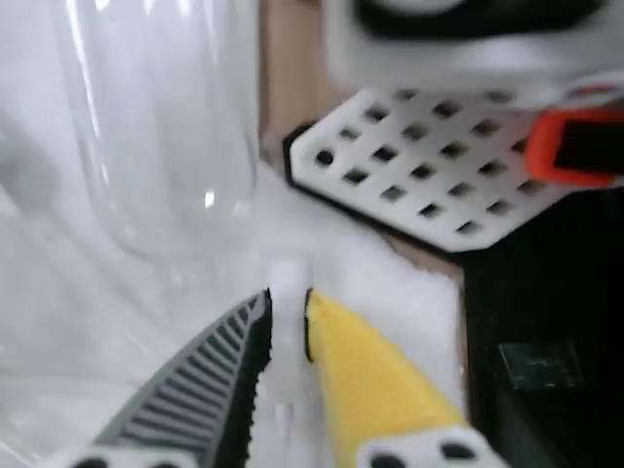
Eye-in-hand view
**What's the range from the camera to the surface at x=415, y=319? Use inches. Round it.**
Somewhere near 5 in.

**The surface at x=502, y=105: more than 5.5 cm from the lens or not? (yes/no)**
yes

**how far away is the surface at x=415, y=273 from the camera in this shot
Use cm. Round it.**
Roughly 13 cm.

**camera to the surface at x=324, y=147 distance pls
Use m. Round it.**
About 0.11 m from the camera.

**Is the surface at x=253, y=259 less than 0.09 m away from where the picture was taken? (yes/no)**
no

